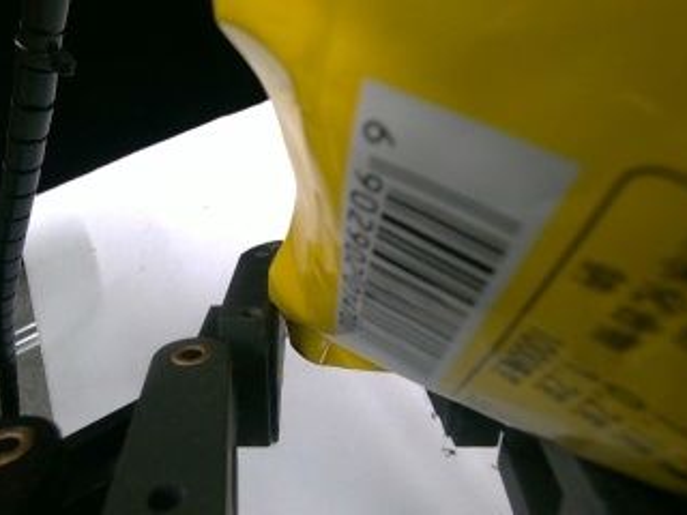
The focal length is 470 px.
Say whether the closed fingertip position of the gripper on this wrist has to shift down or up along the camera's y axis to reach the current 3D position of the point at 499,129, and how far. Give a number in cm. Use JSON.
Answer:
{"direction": "up", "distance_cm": 1.7}

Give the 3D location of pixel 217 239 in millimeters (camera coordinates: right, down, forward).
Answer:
(-81, -12, 295)

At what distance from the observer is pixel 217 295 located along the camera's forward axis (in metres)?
0.263

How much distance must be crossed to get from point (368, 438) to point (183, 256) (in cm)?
16.3

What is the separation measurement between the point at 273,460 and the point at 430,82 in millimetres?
190

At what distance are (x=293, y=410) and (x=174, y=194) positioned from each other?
196 millimetres

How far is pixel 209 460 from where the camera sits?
0.177 ft

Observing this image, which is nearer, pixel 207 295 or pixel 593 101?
pixel 593 101

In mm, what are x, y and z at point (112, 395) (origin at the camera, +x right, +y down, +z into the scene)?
(-116, 70, 226)

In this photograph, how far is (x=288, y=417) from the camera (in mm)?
209

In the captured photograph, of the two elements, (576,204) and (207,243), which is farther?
(207,243)

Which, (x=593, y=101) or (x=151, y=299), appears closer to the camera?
(x=593, y=101)

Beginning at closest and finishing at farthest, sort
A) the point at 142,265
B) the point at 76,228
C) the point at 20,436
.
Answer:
the point at 20,436 < the point at 142,265 < the point at 76,228

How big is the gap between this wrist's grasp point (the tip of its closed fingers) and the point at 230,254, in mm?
186

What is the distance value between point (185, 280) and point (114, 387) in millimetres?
72

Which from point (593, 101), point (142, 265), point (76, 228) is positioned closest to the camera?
point (593, 101)

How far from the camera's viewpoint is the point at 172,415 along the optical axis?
2.34 inches

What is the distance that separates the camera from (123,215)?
1.063 ft

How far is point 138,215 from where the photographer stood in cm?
32.2

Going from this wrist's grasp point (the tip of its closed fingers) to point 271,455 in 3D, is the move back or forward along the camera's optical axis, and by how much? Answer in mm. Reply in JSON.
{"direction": "forward", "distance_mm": 85}

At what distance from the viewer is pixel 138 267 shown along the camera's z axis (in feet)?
0.939

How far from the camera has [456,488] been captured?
0.182 m

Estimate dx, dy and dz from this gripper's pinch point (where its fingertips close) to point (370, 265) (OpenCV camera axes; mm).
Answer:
(3, -5, -53)

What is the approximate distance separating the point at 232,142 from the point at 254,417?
0.323m

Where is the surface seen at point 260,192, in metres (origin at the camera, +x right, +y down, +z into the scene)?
(-0.058, -0.046, 0.323)

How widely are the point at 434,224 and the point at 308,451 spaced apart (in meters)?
0.173

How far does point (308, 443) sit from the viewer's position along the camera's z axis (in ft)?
0.657
